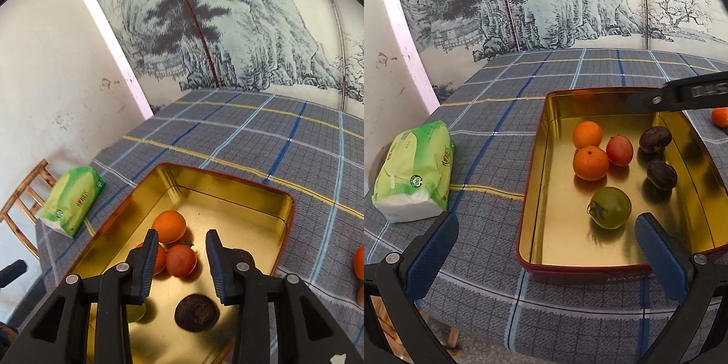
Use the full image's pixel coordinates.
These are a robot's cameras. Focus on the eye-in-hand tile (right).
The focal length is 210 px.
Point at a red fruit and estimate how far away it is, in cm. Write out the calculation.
Position in the image: (620, 150)
Edges: (605, 147), (633, 154)
Span in pixels = √((633 − 605)² + (154 − 147)²) = 29 px
Real span ≈ 3.3 cm
Distance from the camera = focal length × real span ÷ span in pixels = 210 × 3.3 ÷ 29 = 23.9 cm
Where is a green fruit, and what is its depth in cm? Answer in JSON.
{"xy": [611, 208], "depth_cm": 16.4}
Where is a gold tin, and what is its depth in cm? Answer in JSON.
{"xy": [712, 180], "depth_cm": 15.4}
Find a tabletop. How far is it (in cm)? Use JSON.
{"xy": [490, 156], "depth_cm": 28.3}
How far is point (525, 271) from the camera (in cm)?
16.3
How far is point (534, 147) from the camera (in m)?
0.205
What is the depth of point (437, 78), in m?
0.872
